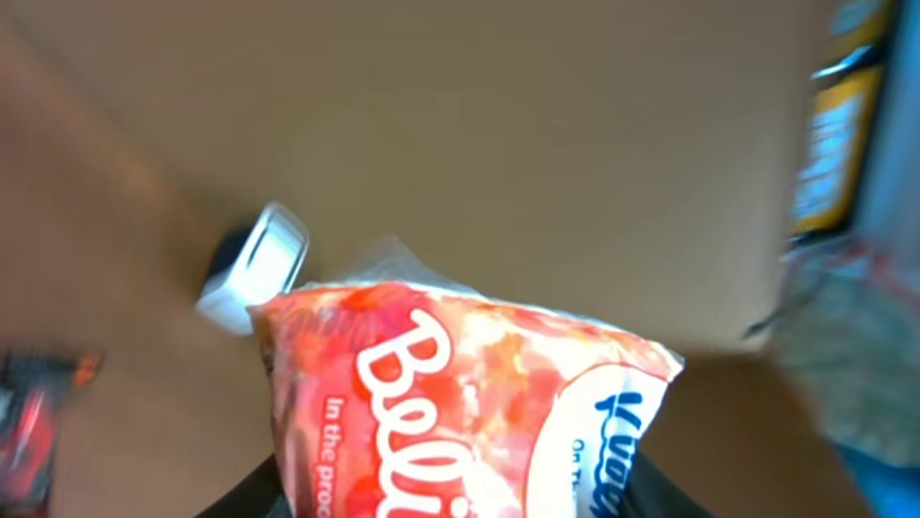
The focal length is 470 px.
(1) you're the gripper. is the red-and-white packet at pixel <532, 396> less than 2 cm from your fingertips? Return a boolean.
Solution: False
